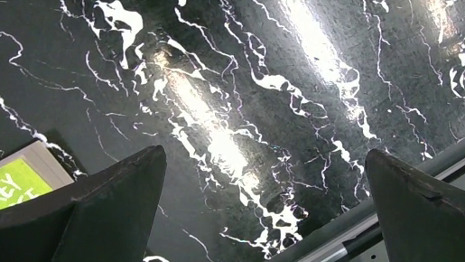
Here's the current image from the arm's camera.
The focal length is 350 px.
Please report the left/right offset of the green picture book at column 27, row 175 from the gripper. left 0.197 m
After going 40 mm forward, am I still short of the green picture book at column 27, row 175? yep
